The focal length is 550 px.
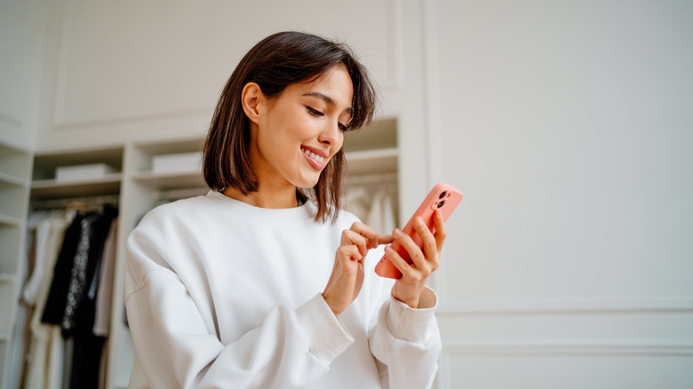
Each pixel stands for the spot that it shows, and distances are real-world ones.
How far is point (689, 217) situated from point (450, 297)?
107 centimetres

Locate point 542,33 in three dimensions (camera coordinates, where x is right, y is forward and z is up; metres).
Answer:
(0.96, 2.70, 0.79)

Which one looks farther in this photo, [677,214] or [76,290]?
[76,290]

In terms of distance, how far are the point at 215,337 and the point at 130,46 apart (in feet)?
9.75

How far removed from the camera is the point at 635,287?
2.36 m

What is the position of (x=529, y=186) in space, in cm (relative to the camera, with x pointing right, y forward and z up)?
(85, 256, 3)

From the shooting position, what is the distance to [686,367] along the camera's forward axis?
7.38 ft

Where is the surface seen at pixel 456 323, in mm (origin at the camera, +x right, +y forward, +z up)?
(497, 2510, -586)

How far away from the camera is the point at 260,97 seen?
1.10 metres

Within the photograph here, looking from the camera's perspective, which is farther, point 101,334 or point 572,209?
point 101,334

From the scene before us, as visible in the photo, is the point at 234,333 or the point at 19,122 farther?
the point at 19,122

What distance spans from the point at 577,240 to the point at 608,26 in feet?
3.40

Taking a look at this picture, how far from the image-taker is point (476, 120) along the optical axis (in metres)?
2.69

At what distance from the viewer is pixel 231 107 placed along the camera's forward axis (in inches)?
44.7

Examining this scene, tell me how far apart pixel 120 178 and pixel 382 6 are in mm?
1770

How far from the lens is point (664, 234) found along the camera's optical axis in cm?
238

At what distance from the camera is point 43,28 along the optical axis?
11.9 ft

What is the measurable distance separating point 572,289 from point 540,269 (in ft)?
0.51

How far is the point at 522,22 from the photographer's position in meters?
2.74

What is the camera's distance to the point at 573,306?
7.82 ft

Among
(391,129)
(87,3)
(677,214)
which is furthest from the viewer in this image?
(87,3)

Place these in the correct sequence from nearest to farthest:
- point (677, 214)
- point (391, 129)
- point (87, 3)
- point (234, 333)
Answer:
point (234, 333) → point (677, 214) → point (391, 129) → point (87, 3)

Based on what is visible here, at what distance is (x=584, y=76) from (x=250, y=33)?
180cm
